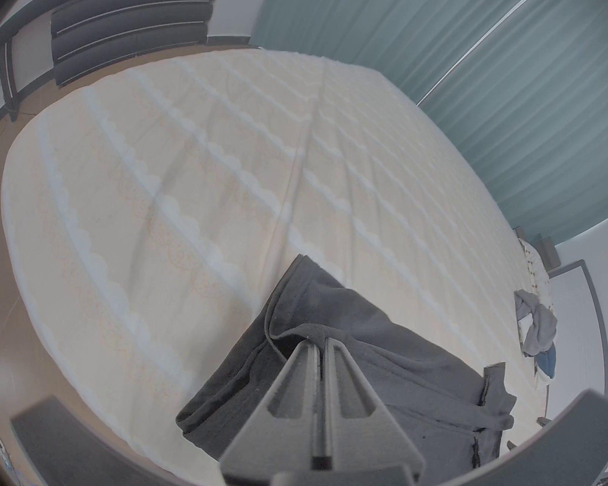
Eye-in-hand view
Which is farther out, the point at column 482, row 226 or the point at column 356, row 243?
A: the point at column 482, row 226
B: the point at column 356, row 243
=> A
Which is farther out, the point at column 214, row 130 or the point at column 443, row 311?
A: the point at column 214, row 130
B: the point at column 443, row 311
=> B
What is the distance between the camera and the point at column 460, row 285?
A: 27.8 cm
B: 182.2 cm
C: 52.0 cm
D: 97.4 cm
=> A
Estimate depth: the point at column 273, row 101.
A: 40.4 cm
B: 27.2 cm
C: 12.3 cm
D: 18.3 cm
=> B
Checking: how far is the point at column 297, row 104 from my camera right now?
A: 19.6 cm
B: 29.5 cm
C: 8.6 cm
D: 13.0 cm
=> B
